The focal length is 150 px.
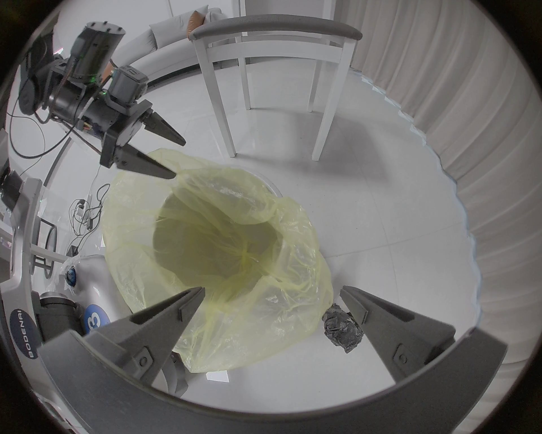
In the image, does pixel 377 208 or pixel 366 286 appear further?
pixel 377 208

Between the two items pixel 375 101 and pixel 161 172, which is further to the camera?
pixel 375 101

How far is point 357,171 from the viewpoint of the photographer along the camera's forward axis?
20.62 inches

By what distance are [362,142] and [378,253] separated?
20.56 inches

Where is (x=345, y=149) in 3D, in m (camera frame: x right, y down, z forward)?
(0.329, -0.296, 0.568)

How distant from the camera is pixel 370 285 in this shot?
37.5 centimetres

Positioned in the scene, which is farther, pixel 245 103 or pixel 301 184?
pixel 245 103

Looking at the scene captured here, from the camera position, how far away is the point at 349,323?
0.22m

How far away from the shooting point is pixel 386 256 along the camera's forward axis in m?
0.40

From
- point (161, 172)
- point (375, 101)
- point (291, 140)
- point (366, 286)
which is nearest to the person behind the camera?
point (161, 172)

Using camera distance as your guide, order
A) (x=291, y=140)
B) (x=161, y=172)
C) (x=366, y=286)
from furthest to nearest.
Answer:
(x=291, y=140)
(x=366, y=286)
(x=161, y=172)

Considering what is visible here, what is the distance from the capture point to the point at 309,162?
0.54 metres

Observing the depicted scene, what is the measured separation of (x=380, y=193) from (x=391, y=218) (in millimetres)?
103

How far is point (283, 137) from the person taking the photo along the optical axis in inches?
23.46

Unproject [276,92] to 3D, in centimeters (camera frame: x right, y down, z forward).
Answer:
(3.9, -79.9, 76.7)

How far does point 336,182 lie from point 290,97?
653 mm

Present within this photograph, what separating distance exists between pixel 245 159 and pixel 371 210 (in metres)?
0.51

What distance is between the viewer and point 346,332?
21.7cm

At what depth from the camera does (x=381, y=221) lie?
44.7cm

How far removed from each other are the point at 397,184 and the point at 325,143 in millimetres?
365

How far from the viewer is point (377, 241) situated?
0.42 metres

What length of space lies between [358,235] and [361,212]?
85 millimetres

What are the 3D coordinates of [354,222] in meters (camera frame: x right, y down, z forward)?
(0.282, 0.019, 0.449)
